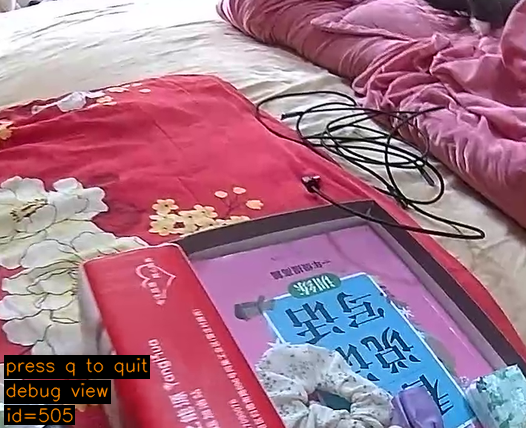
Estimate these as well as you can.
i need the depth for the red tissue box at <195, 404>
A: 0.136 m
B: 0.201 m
B
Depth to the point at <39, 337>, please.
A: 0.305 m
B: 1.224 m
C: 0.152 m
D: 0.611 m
A
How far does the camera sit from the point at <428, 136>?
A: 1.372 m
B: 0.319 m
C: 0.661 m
C
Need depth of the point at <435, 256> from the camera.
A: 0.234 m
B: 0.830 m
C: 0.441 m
C
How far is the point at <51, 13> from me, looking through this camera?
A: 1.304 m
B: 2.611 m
A
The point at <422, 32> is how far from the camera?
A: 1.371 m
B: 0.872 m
B
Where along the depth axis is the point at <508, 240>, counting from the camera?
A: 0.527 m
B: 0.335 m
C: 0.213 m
A
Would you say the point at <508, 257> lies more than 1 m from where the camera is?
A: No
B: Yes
A
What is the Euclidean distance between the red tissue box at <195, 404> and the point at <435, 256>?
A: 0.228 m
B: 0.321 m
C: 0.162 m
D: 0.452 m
B
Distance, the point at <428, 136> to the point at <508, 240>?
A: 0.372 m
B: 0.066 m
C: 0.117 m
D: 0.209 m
D
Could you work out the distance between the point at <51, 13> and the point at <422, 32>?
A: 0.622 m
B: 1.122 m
B
